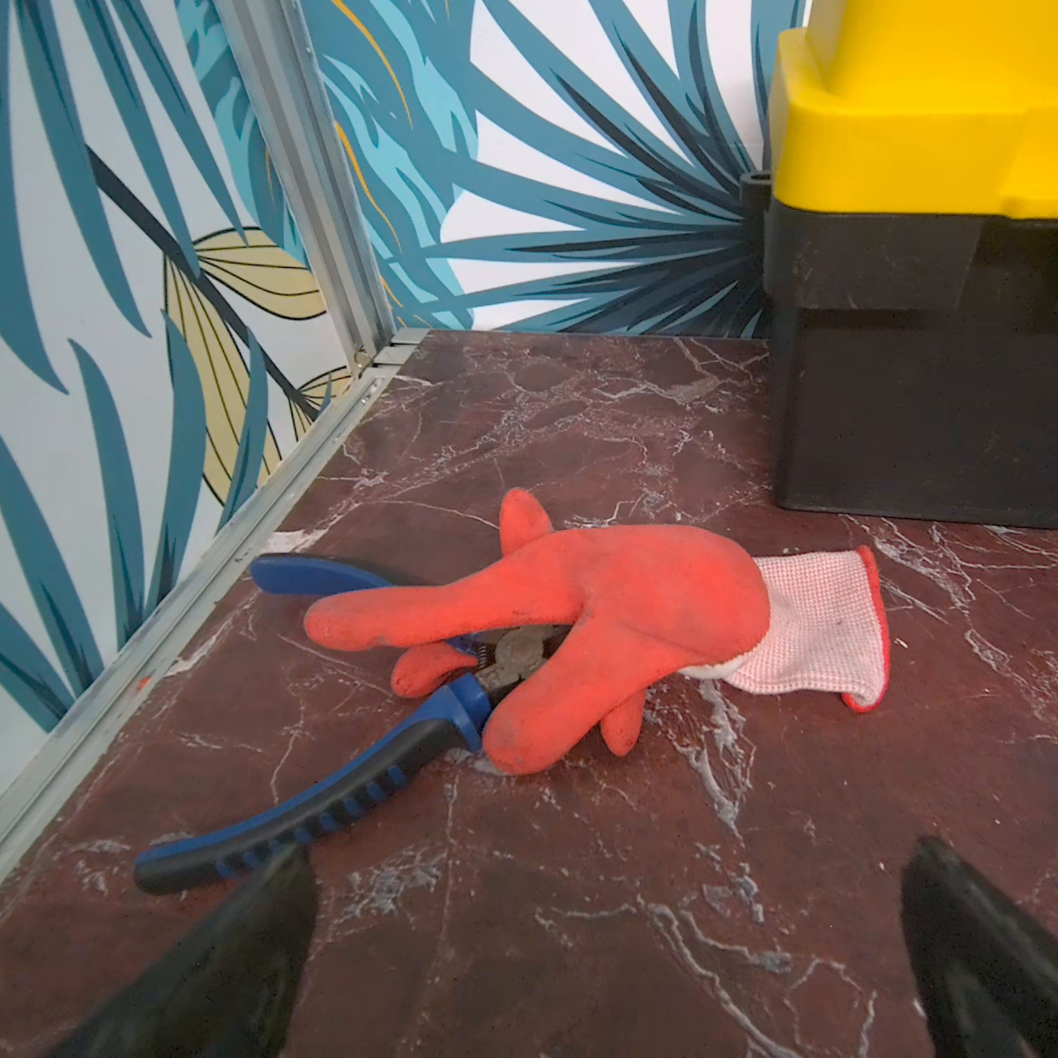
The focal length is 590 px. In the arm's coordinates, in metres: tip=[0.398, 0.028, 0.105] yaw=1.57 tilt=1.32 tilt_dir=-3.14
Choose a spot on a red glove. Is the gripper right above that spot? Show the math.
Red glove: at (659, 592)
Where the gripper would land: (615, 1012)
Offset right in the picture ≈ 0.018 m
Offset up in the picture ≈ 0.108 m
Picture right, in the arm's axes = (cos(yaw), sin(yaw)) = (cos(1.57), sin(1.57)) = (0.001, 1.000)
Picture up, in the arm's axes = (-sin(yaw), cos(yaw)) = (-1.000, 0.001)
Move = offset right × picture right + offset up × picture up = 0.018 × (0.001, 1.000) + 0.108 × (-1.000, 0.001) = (-0.108, 0.018) m
New position = tip + move = (0.398, 0.028) + (-0.108, 0.018) = (0.290, 0.046) m
Length of the move = √((-0.108)² + 0.018²) = 0.109 m
Lined up (within 0.02 m)? 0.109 ≥ 0.02, so no
